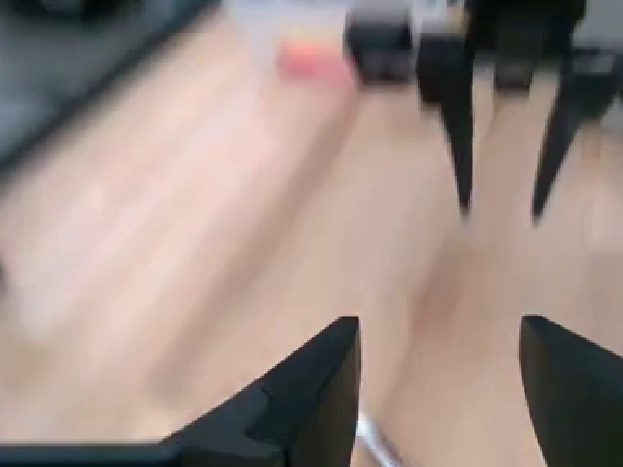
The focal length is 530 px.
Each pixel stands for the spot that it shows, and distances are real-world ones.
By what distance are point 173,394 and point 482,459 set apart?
6.95 inches

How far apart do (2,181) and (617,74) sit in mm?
485

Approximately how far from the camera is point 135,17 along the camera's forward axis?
9.296 ft

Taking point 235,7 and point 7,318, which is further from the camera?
point 235,7

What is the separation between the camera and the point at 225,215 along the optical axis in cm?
41.4

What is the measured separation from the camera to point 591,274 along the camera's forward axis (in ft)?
1.02

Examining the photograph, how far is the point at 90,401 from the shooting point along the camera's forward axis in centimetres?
32.3

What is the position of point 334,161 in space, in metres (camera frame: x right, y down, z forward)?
(0.020, -0.058, 0.435)

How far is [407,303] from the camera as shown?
324mm

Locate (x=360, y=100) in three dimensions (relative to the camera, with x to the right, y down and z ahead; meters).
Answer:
(0.047, -0.123, 0.490)

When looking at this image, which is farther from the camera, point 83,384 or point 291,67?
point 291,67

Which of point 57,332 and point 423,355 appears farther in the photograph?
point 57,332

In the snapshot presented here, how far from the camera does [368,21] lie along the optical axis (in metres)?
0.27

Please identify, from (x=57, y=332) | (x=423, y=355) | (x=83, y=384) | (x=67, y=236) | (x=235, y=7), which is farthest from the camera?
(x=235, y=7)

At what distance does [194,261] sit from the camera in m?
0.39

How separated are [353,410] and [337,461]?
1.3 centimetres

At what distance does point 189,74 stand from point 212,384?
0.37 meters

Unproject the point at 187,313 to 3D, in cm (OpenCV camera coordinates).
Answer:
(-7.8, 5.2, 35.4)

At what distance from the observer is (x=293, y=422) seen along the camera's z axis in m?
0.06

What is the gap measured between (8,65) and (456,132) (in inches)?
113.49

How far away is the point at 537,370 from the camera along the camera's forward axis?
89 millimetres

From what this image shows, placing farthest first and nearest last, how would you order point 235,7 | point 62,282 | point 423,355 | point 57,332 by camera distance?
point 235,7, point 62,282, point 57,332, point 423,355

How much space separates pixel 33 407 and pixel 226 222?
6.57 inches
